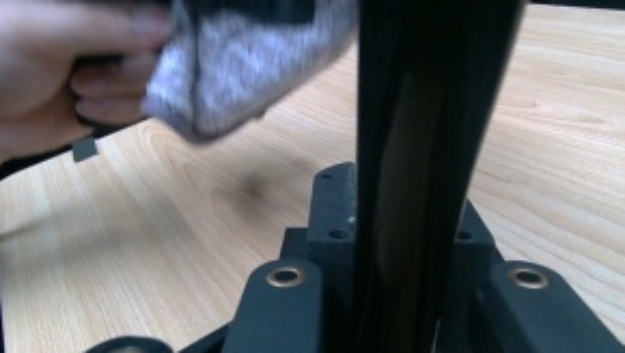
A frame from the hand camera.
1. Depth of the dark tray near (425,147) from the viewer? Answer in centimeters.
5.6
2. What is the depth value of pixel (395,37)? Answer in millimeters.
50
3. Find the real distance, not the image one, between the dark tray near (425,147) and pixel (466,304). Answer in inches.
1.5
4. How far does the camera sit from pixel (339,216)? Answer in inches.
3.6
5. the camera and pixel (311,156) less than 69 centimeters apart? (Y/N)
Y
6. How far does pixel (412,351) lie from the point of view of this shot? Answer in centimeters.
7.5
